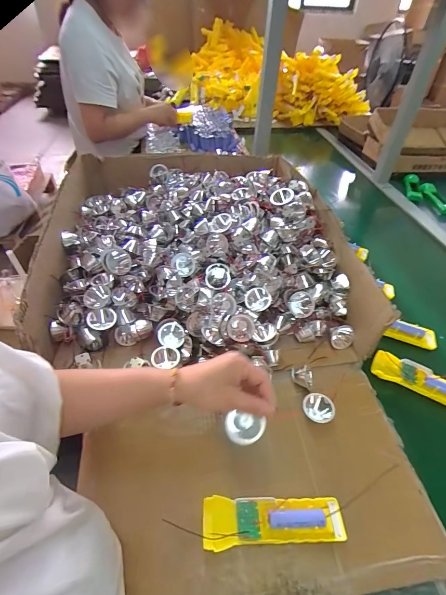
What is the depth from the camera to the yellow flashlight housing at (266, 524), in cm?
36.8
